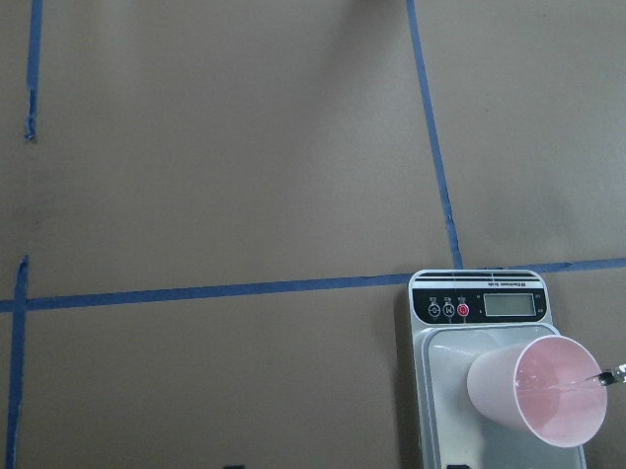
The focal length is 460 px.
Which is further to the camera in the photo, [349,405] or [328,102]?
[328,102]

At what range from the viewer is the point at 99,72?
1.448 ft

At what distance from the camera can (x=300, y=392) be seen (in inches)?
15.88

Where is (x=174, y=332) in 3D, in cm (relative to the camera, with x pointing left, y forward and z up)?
(11.9, 39.5, -8.4)

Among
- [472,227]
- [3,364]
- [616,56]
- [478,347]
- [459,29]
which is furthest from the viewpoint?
[616,56]

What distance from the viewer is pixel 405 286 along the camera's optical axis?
44.9 cm

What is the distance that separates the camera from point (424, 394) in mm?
398

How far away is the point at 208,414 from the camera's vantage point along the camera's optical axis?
1.260ft

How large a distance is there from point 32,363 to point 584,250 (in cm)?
54.8

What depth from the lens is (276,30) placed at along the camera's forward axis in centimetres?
49.5

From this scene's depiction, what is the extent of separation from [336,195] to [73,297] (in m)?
0.253

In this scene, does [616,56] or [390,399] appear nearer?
[390,399]

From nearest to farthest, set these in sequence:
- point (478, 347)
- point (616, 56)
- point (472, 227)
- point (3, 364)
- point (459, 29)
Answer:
1. point (3, 364)
2. point (478, 347)
3. point (472, 227)
4. point (459, 29)
5. point (616, 56)

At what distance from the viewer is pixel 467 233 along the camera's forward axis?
1.572 ft

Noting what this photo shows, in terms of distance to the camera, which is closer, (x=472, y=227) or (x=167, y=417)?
(x=167, y=417)

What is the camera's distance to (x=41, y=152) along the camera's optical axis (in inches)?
16.18

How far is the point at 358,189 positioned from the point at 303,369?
0.185 m

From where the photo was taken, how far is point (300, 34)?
49.9 centimetres

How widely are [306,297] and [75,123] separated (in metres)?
0.267

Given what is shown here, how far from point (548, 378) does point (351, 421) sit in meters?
0.170

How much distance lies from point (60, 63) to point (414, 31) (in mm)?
377

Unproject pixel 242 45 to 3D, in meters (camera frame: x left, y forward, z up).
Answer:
(0.074, 0.481, 0.197)

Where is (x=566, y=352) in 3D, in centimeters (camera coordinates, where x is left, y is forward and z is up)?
(-19.5, 35.3, -9.1)
